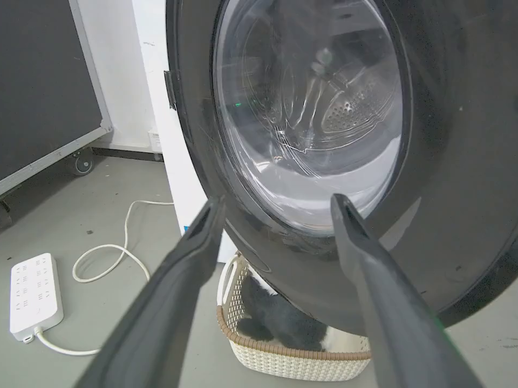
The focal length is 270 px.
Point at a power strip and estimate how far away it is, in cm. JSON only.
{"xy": [36, 311], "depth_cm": 55.5}
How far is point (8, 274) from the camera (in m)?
0.673
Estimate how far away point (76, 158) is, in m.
1.060
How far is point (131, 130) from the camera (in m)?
1.171
